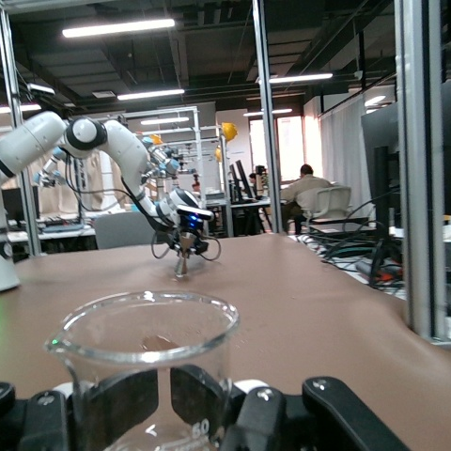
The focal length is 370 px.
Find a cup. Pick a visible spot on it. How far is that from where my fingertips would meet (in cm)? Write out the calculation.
Where the fingertips would meet: at (167, 359), depth ≈ 16.4 cm
Cup: at (144, 354), depth ≈ 9.5 cm
Forward = object depth − fingertip depth = 9.5 − 16.4 = -6.9 cm
Right of the fingertips ≈ -0.1 cm
Down from the fingertips ≈ -2.6 cm
Total distance = √(forward² + right² + down²) = √((-6.9)² + (-0.1)² + (-2.6)²) = 7.4 cm
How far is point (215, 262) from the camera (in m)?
1.215
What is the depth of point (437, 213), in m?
0.505
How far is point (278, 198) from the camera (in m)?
1.673
